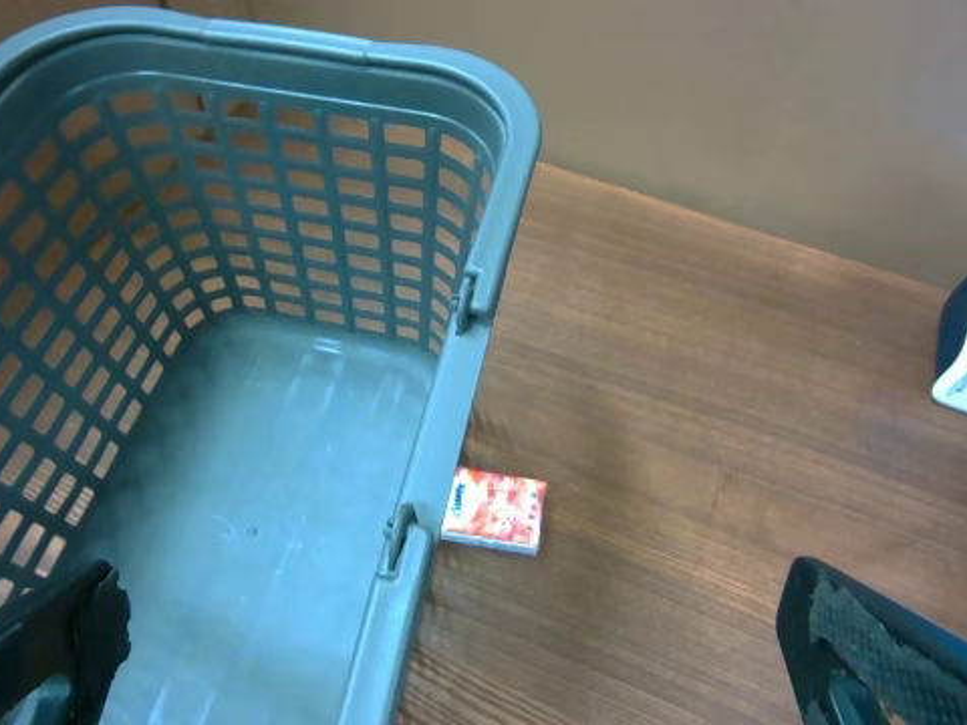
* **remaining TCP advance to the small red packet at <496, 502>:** 31.4 cm
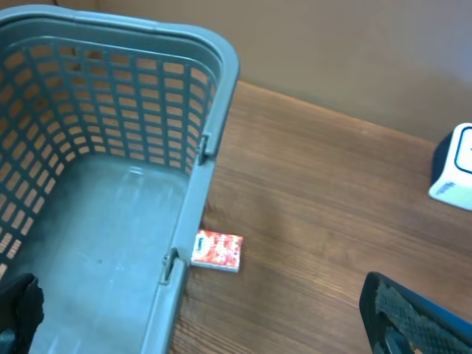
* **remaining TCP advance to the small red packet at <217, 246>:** 31.4 cm
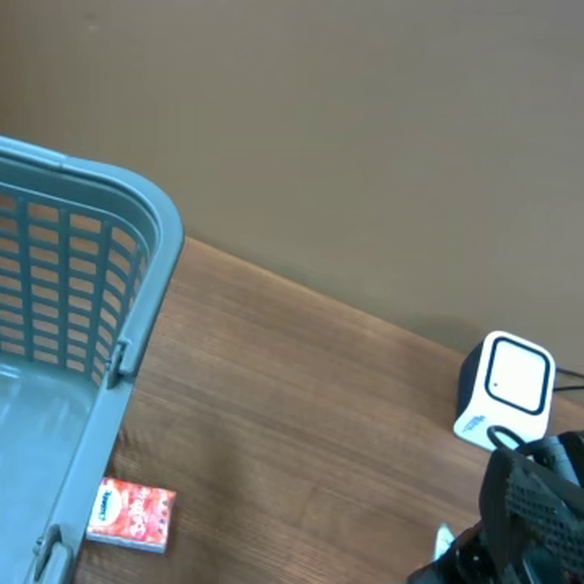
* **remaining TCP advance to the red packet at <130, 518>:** 26.5 cm
